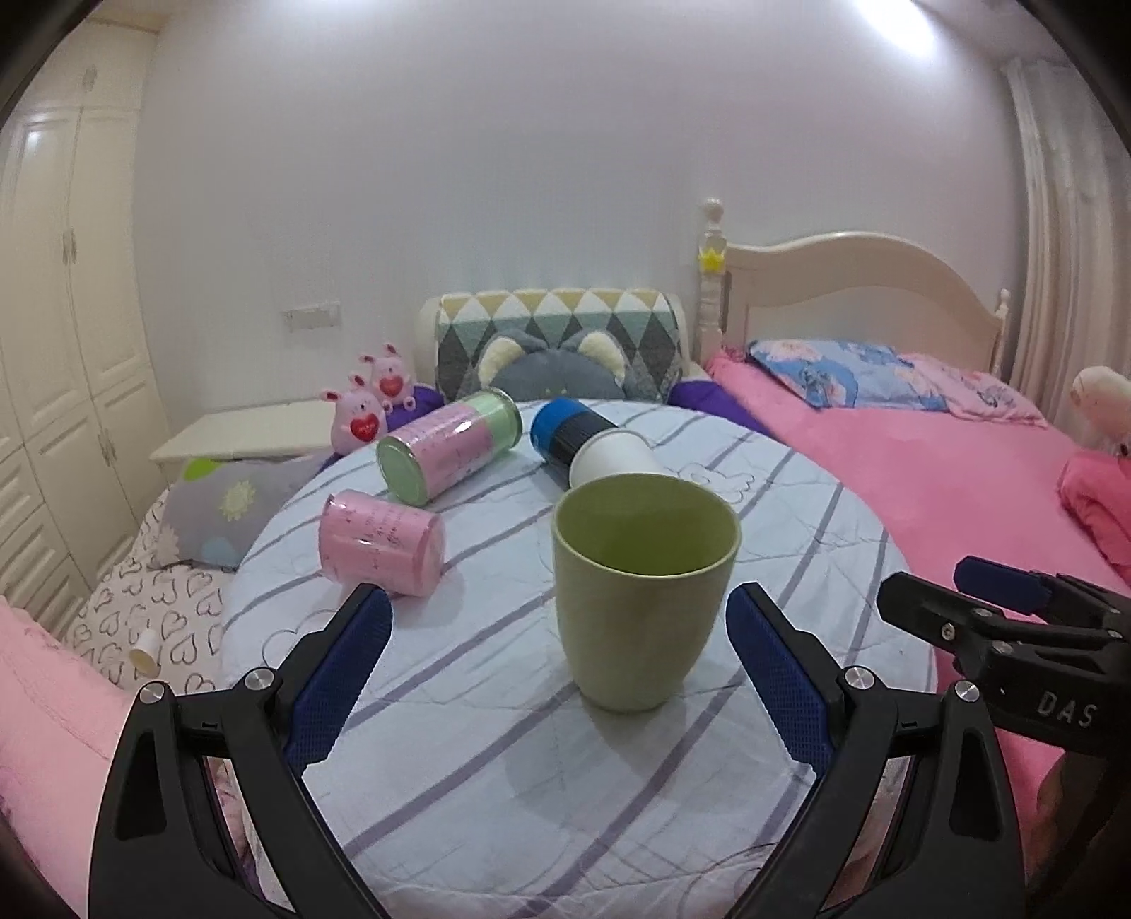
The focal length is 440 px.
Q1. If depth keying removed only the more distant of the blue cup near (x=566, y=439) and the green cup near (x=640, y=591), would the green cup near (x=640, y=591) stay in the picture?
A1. yes

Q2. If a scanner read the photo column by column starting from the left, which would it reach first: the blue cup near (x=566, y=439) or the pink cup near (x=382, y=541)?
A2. the pink cup

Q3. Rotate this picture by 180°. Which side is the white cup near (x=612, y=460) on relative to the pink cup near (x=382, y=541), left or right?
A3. left

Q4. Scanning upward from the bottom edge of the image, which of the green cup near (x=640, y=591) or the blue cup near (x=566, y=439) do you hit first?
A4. the green cup

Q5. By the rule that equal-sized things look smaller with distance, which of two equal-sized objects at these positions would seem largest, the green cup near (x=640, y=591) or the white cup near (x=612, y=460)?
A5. the green cup

